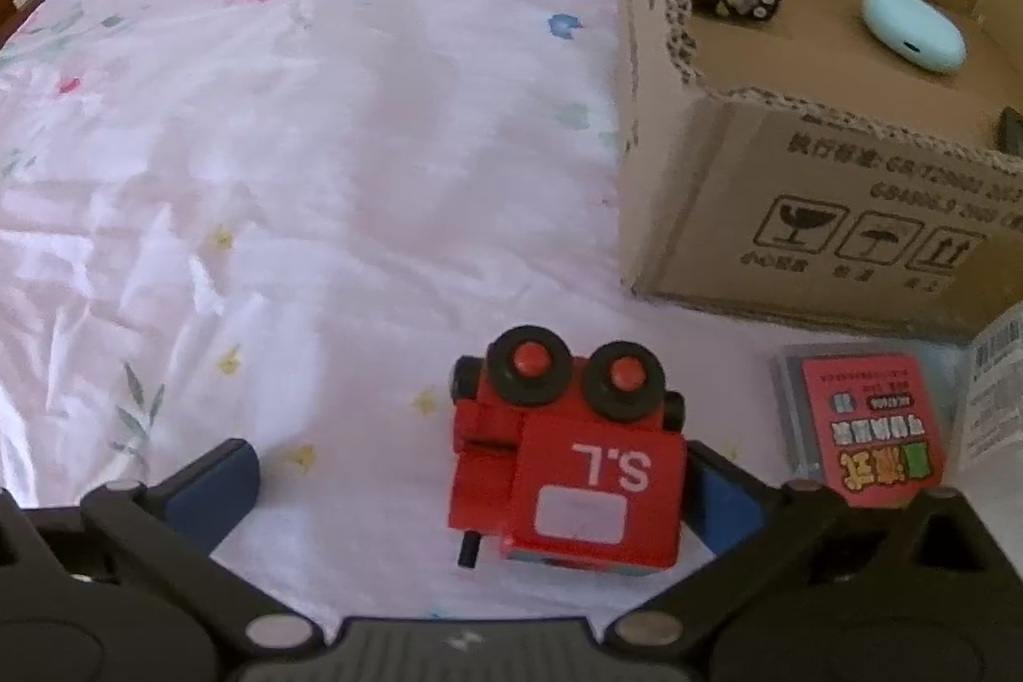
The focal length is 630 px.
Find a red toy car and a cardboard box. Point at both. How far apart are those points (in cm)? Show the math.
Red toy car: at (572, 452), depth ≈ 11.9 cm
Cardboard box: at (801, 174), depth ≈ 12.0 cm
Difference across the image ≈ 7.7 cm
Depth difference = 12.0 - 11.9 = 0.1 cm
Total distance = sqrt(difference across the image^2 + depth difference^2) = sqrt(7.7^2 + 0.1^2) = 7.7 cm
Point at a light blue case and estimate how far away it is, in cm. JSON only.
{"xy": [914, 29], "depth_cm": 21.4}
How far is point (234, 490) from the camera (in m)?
0.126
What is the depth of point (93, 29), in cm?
25.2
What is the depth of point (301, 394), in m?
0.155
